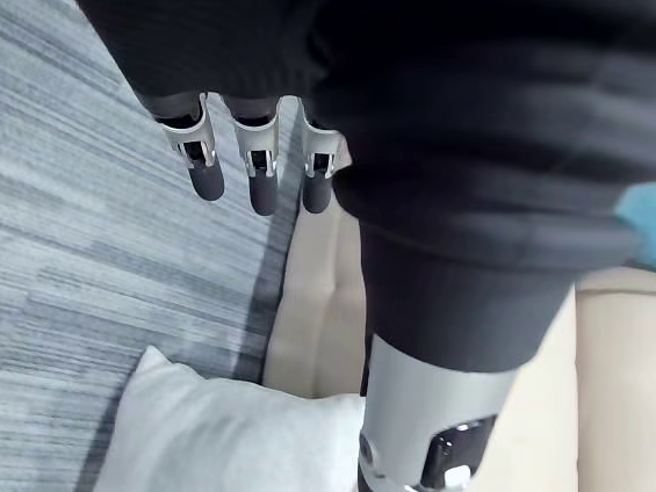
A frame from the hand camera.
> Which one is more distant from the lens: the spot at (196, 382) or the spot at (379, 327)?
spot at (196, 382)
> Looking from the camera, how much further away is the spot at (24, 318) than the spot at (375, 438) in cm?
36.8
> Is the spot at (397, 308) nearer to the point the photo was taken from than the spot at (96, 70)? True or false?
true
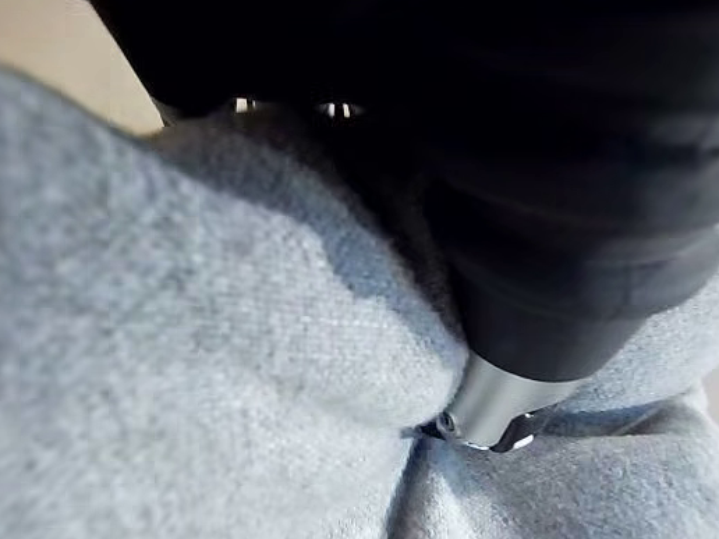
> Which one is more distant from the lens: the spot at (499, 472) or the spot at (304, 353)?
spot at (499, 472)
